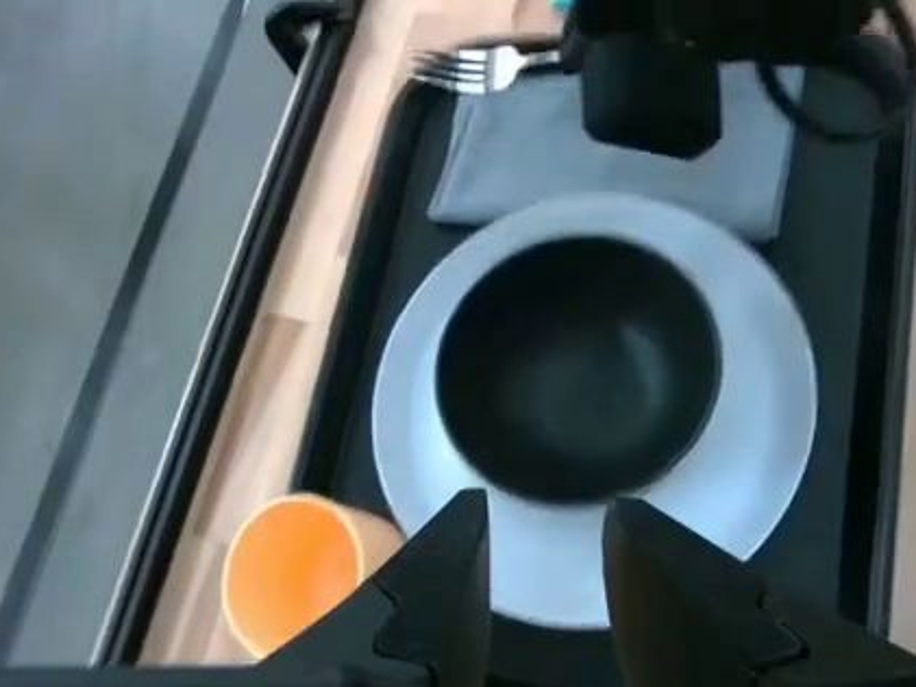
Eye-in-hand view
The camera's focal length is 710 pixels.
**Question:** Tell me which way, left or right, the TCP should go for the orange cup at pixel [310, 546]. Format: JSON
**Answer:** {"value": "left"}

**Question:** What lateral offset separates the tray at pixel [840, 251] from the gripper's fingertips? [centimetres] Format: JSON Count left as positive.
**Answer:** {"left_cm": -20.2}

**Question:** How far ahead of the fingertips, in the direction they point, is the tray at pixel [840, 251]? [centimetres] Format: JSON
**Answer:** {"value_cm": 32.5}

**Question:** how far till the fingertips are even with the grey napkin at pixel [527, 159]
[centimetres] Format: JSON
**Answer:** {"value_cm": 42.8}

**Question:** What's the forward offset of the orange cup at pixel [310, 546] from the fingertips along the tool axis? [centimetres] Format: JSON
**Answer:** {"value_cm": 26.7}

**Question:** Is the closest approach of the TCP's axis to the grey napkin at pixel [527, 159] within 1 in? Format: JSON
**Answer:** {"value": false}

